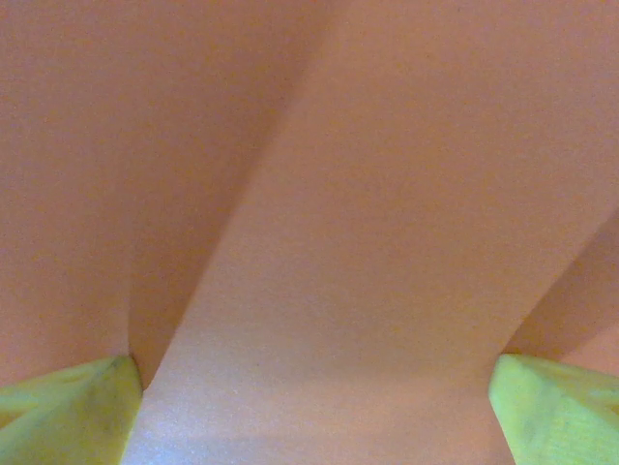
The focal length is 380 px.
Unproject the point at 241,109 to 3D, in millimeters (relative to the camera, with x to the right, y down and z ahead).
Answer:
(-13, -23, 73)

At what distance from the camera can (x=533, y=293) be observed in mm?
84

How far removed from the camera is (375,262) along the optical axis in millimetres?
83

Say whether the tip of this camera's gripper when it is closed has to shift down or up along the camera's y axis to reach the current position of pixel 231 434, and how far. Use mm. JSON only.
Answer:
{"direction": "down", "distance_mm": 18}

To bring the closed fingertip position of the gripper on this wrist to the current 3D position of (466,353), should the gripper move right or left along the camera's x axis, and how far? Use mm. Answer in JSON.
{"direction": "right", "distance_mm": 36}

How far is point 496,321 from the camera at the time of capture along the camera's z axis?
0.285 ft

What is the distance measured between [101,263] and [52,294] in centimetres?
1.5

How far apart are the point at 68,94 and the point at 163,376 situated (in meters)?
0.067

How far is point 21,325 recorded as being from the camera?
9.0 centimetres

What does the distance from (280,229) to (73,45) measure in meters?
0.052

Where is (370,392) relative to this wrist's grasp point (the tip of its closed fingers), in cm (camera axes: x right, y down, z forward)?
(1.3, 0.5, 0.0)

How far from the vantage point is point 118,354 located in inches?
3.62

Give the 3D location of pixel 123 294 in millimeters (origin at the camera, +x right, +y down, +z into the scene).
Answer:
(-43, 14, 87)

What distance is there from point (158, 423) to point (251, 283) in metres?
0.049

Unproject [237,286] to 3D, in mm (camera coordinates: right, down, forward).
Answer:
(-16, 12, 85)

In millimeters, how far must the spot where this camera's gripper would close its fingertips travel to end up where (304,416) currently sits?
13

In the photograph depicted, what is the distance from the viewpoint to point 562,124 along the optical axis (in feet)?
0.239

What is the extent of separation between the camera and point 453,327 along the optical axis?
0.088m

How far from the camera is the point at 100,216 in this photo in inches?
3.18

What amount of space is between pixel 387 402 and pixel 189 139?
0.077 meters

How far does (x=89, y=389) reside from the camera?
0.075 meters

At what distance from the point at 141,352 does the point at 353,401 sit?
0.175 ft
